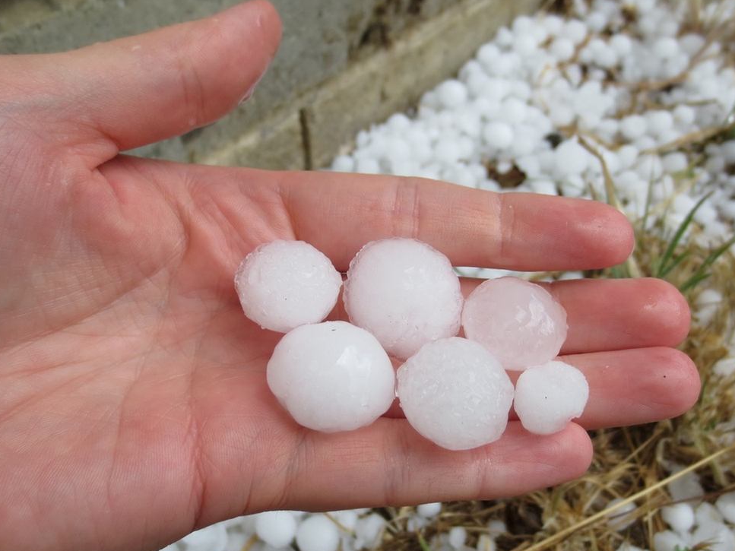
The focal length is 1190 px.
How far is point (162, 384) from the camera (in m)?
0.238
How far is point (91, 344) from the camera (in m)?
0.241
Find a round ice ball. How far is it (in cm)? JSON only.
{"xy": [331, 376], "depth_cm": 23.0}
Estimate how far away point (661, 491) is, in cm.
27.8
